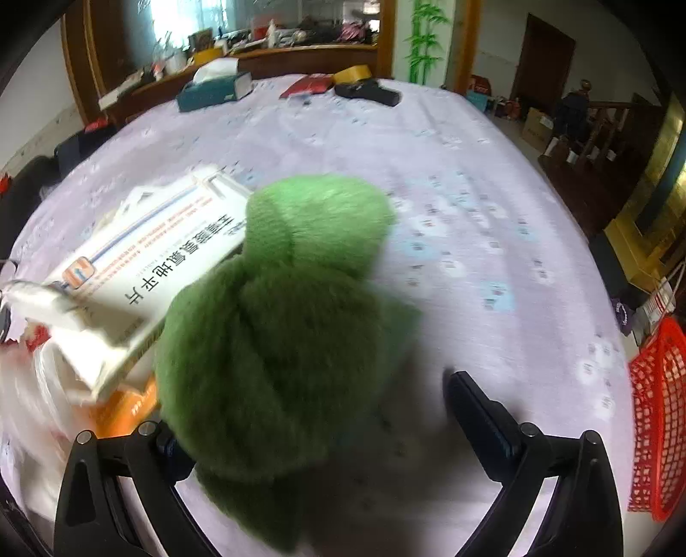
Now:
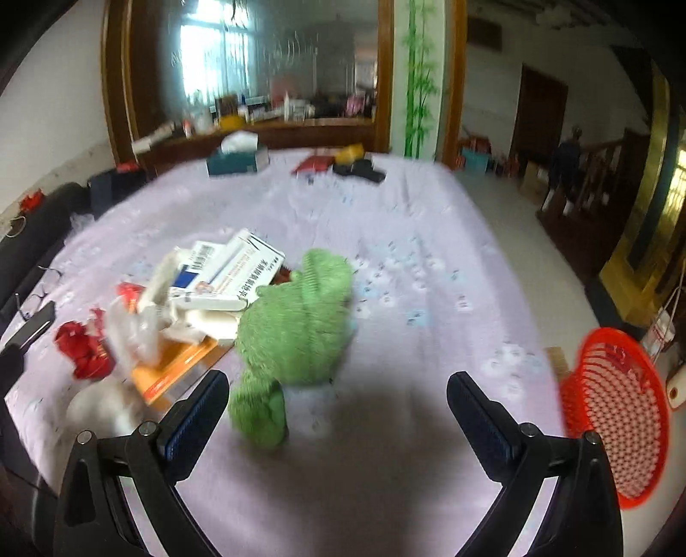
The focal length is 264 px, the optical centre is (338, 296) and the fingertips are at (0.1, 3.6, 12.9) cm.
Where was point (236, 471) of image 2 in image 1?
out of view
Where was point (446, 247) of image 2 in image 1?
[502, 187]
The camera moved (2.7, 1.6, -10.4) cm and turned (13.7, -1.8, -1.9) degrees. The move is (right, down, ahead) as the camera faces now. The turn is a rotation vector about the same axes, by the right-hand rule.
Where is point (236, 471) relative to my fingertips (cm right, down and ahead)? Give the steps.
In image 1: out of view, so can't triangulate
Depth by eye ≈ 13.5 cm
Right of the camera ≈ -6.6 cm
Down from the camera ≈ 11.4 cm
Offset = (right, down, depth) - fingertips = (-6.6, 11.4, 13.5) - (0.1, 3.6, 12.9) = (-6.7, 7.8, 0.6) cm
Between the fingers? no
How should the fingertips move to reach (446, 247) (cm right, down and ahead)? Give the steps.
In image 1: (502, 187)
Lens distortion: too large to triangulate
Depth by eye ≈ 32.3 cm
Right of the camera ≈ 14.3 cm
Down from the camera ≈ -6.5 cm
Offset = (right, down, depth) - fingertips = (14.3, -6.5, 32.3) - (0.1, 3.6, 12.9) = (14.2, -10.1, 19.4) cm
Between the fingers? no
